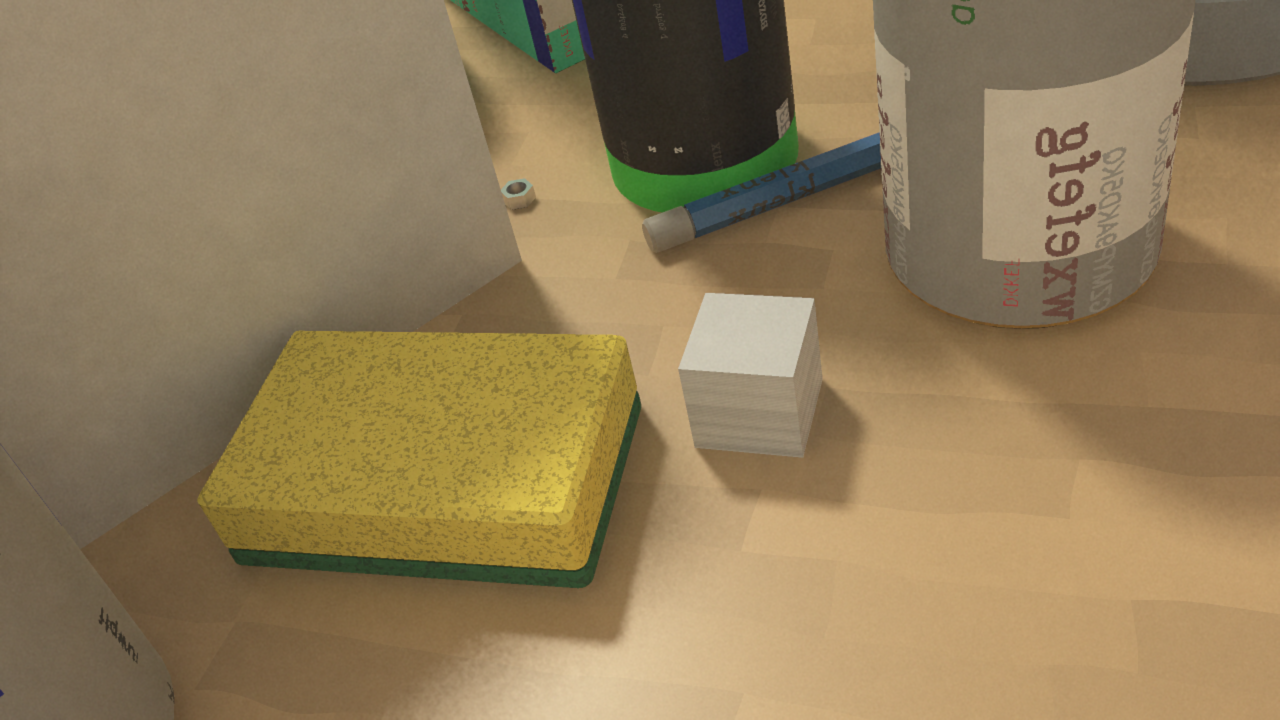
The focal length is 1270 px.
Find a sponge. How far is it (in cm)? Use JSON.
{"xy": [431, 456], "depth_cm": 30.1}
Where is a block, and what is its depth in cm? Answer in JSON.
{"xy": [752, 374], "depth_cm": 30.0}
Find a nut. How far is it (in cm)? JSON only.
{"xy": [518, 194], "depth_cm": 41.3}
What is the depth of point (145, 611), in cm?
31.6
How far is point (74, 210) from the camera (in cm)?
29.5
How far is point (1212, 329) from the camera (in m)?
0.324
